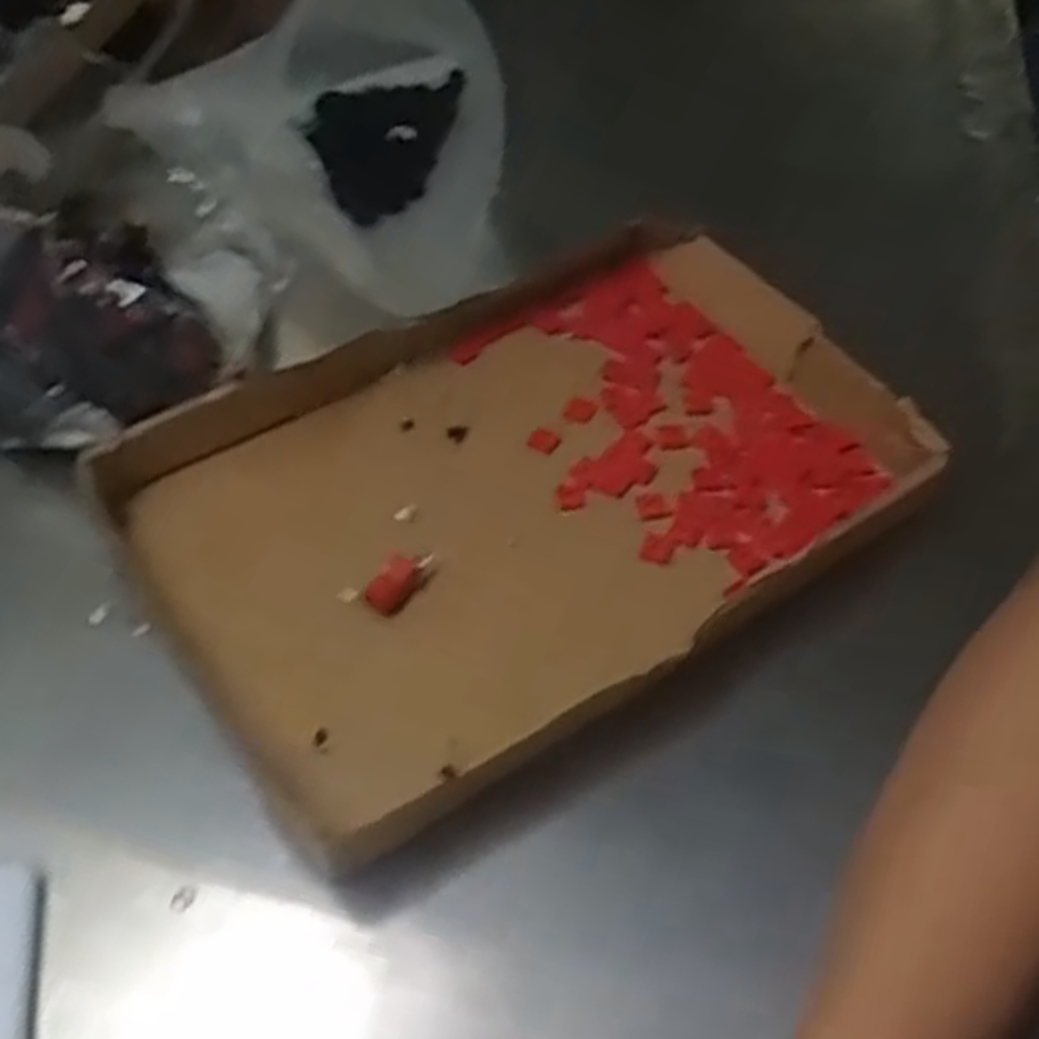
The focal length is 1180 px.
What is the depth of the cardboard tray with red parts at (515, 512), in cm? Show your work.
Opposite edges: (200, 694), (819, 324)
True size ≈ 32.0 cm
Apparent size = √((819 − 200)² + (694 − 324)²) = 721 px
Distance from the camera = focal length × true size / apparent size = 1180 × 32.0 / 721 = 52.4 cm
